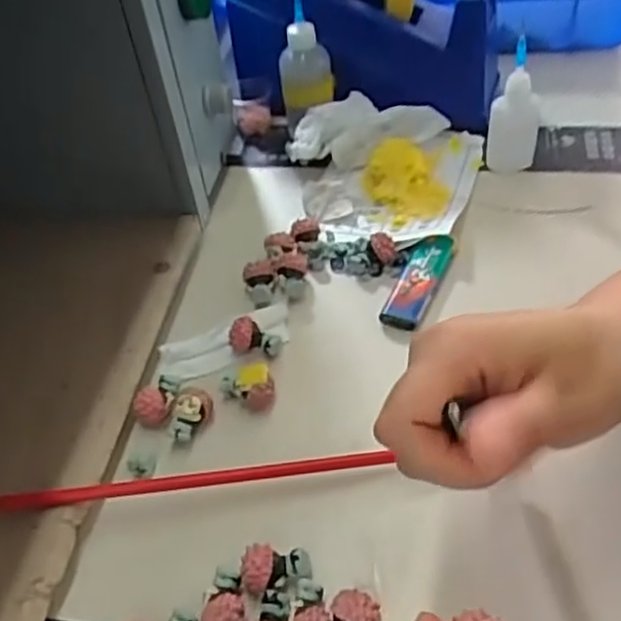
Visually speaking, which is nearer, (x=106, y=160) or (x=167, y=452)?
(x=167, y=452)

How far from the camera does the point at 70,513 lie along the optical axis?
1.058ft

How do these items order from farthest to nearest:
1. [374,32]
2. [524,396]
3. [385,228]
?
[374,32], [385,228], [524,396]

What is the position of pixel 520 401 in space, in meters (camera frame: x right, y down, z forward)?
(0.063, 0.027, 0.210)

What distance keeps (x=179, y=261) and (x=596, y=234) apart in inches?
10.99

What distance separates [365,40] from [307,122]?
8.9cm

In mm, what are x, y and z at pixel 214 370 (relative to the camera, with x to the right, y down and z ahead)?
(-54, 34, 394)

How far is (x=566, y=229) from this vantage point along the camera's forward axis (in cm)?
47.3

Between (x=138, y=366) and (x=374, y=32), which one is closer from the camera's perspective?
(x=138, y=366)

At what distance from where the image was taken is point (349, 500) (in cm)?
33.7

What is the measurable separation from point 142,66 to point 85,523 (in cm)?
25.9

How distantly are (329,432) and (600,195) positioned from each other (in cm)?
27.0

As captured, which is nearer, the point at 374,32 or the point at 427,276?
the point at 427,276

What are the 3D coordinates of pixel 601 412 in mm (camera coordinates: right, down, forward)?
(94, 33, 226)

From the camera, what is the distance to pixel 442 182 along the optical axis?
49.0cm

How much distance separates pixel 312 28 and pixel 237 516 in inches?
13.49

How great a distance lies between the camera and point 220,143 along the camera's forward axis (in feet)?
1.657

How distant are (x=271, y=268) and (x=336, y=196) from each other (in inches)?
3.24

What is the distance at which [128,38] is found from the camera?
0.387 meters

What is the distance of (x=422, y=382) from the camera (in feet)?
0.712

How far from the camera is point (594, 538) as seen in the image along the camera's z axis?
30.3cm

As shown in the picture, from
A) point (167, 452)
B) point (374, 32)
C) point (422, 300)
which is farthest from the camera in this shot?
point (374, 32)

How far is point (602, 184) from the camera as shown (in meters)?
0.495
